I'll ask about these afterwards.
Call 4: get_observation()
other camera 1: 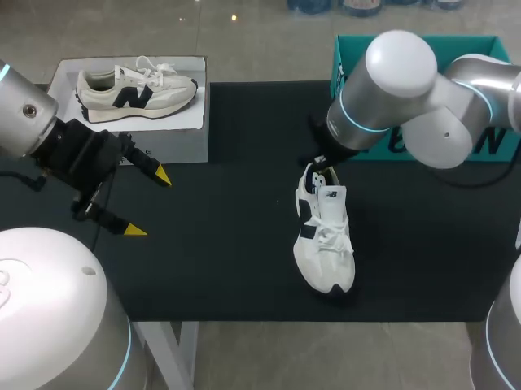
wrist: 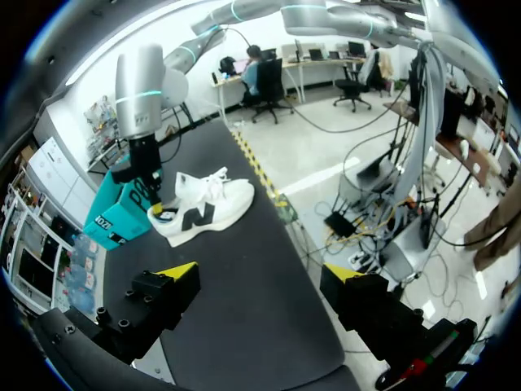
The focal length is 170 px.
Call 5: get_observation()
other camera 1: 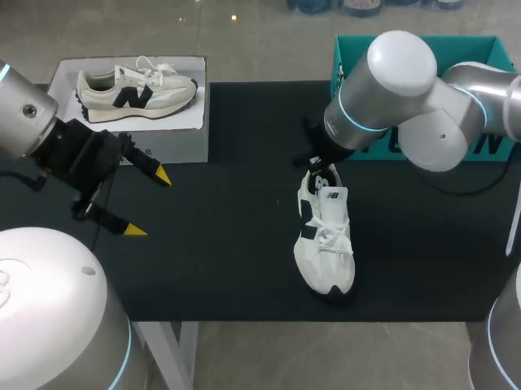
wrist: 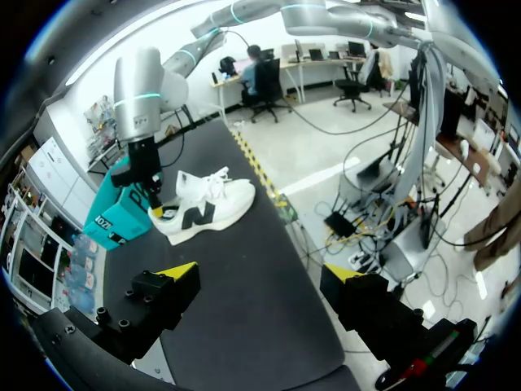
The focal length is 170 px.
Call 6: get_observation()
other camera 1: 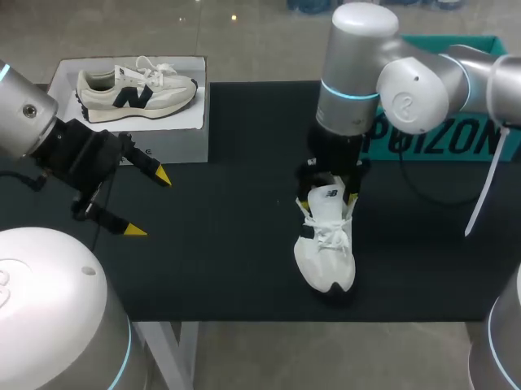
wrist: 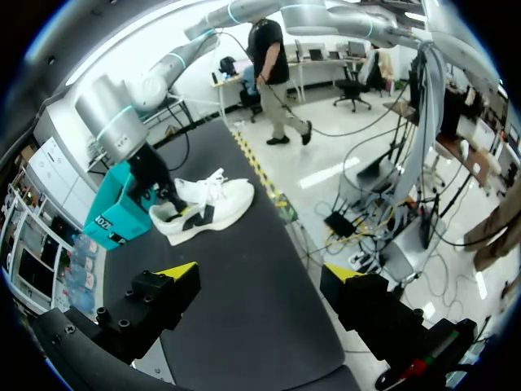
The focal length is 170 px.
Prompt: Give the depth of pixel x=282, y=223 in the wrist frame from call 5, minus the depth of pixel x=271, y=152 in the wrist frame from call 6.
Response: -1.49m.

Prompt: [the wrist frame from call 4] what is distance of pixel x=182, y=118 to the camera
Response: Roughly 2.80m.

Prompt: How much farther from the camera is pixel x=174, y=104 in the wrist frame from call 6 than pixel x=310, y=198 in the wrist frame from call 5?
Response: 0.79m.

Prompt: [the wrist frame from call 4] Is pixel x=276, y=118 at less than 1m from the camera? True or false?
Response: False.

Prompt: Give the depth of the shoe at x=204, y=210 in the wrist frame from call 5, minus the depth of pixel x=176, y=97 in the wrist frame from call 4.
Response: 0.10m.

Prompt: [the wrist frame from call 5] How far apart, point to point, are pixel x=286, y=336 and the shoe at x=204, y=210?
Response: Roughly 0.33m.

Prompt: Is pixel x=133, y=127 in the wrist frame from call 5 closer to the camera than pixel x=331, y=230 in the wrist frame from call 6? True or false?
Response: True.

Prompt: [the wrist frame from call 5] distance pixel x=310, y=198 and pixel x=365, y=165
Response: Roughly 0.53m.

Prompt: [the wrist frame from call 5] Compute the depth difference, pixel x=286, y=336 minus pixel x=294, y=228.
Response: Roughly -0.94m.

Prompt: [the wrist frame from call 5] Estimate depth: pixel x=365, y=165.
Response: Roughly 0.99m.

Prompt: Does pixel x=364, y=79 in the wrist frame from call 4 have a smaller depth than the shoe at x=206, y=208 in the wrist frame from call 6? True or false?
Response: False.

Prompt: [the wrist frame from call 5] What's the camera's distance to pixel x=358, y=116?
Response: Roughly 2.12m.

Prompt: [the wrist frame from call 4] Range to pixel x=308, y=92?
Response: Roughly 3.10m.

